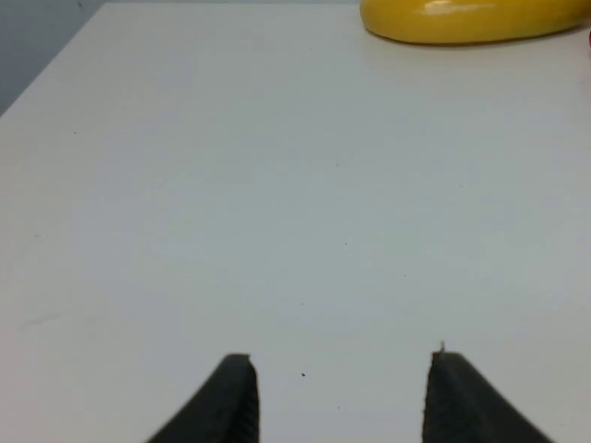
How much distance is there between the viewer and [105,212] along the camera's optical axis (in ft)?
1.210

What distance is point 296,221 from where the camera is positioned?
35.0cm

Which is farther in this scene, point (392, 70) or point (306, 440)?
point (392, 70)

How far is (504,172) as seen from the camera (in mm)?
369

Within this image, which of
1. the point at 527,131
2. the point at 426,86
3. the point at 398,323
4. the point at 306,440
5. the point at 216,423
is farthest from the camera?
the point at 426,86

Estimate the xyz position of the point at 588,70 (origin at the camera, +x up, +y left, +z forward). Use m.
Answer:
(0.101, -0.195, 0.446)

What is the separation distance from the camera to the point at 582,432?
0.245 m

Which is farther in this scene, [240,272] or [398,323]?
[240,272]

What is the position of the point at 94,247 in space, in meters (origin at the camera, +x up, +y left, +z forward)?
(-0.013, 0.101, 0.348)

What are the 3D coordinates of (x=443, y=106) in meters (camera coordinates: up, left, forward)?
(0.073, -0.094, 0.426)

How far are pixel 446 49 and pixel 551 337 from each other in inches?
10.52

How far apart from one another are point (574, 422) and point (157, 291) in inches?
7.42

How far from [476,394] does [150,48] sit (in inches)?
18.40

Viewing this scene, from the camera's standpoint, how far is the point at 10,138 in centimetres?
43.3

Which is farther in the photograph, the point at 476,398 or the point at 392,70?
the point at 392,70

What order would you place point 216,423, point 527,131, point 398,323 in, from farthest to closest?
point 527,131 > point 398,323 > point 216,423

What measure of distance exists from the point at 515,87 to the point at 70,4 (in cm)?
39.2

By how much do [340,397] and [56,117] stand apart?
0.939ft

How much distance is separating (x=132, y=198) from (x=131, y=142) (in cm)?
5.8

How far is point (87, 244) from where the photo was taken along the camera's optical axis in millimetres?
350

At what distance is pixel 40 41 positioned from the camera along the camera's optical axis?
2.082 ft

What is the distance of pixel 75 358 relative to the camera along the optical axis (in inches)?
11.54

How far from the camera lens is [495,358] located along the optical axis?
0.899ft
